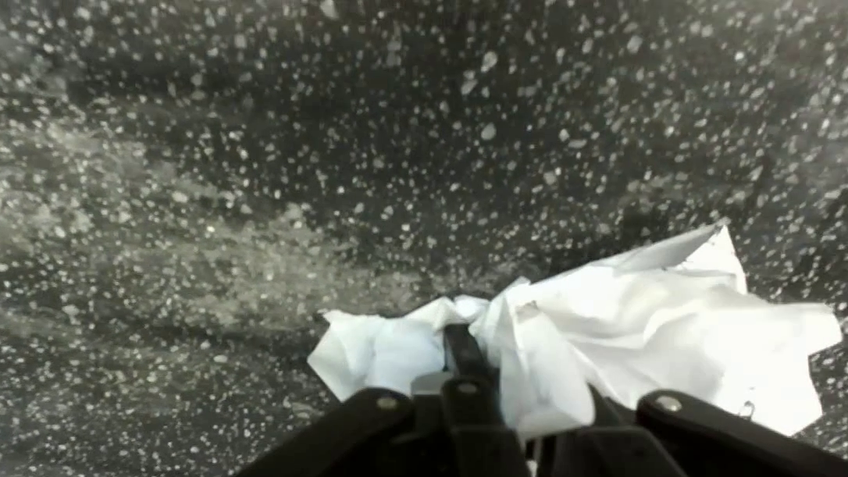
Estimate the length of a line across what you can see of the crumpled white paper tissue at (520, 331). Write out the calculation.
Physical size ≈ 14.2 cm
Edges: (323, 335), (840, 326)
Apparent size = √((840 - 323)² + (335 - 326)²) = 517 px
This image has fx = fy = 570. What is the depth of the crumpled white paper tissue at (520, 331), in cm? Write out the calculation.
Distance from the camera = focal length · physical size / apparent size = 570 · 14.2 / 517 = 15.7 cm
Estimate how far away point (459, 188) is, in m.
0.153
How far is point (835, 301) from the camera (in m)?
0.164
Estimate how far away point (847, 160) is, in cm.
14.4
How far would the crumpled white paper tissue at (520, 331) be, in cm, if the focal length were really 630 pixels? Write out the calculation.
Distance from the camera = focal length · physical size / apparent size = 630 · 14.2 / 517 = 17.3 cm
